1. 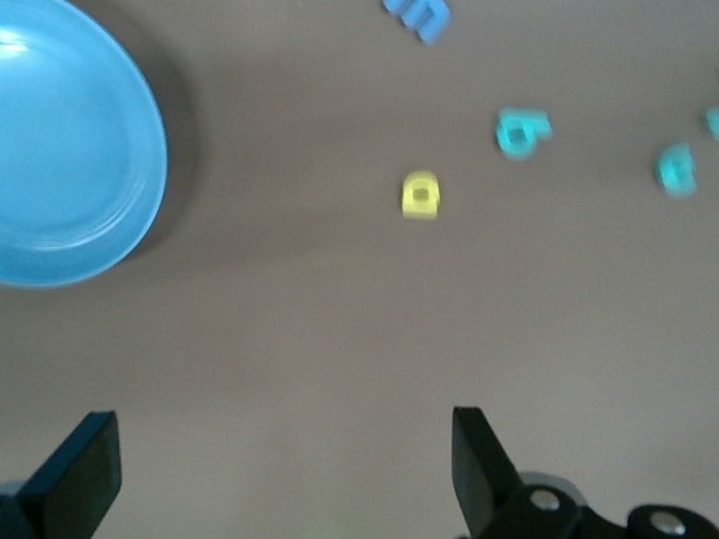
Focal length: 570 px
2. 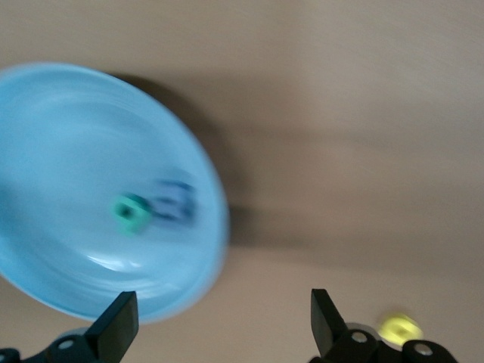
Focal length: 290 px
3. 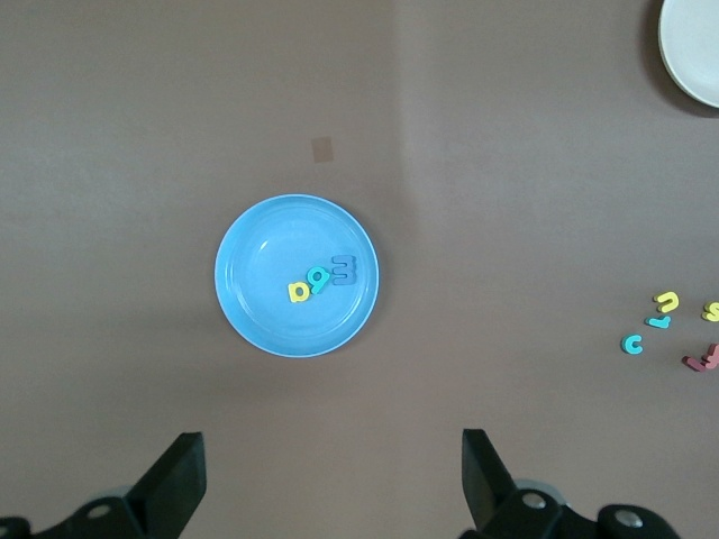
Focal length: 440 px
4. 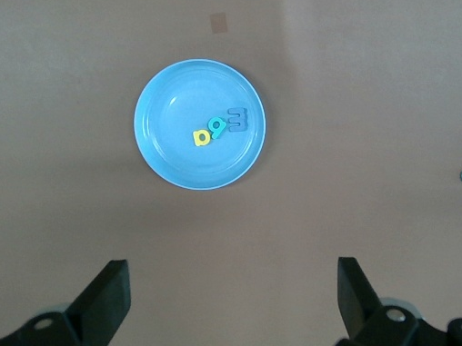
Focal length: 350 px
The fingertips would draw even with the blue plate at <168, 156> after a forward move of 39 cm.
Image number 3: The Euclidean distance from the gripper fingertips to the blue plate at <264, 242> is 40 cm.
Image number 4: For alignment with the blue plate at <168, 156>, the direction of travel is left.
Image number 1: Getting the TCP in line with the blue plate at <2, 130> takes 20 cm to the left and 9 cm up.
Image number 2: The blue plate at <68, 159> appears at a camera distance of 21 cm.
